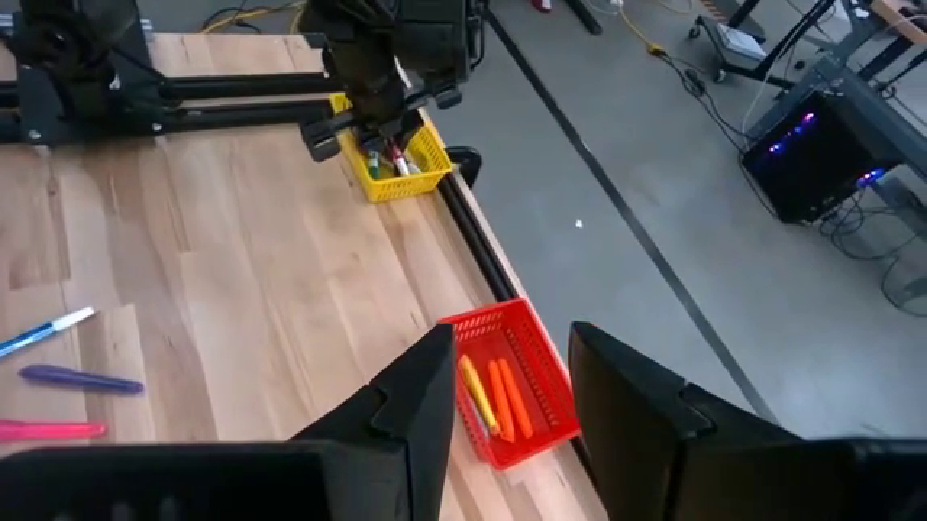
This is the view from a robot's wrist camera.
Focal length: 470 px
Input: From the wrist camera view, how far is the red basket at (497, 332) from the fingertips?
(A) 17.3 in
(B) 10.3 in
Output: A
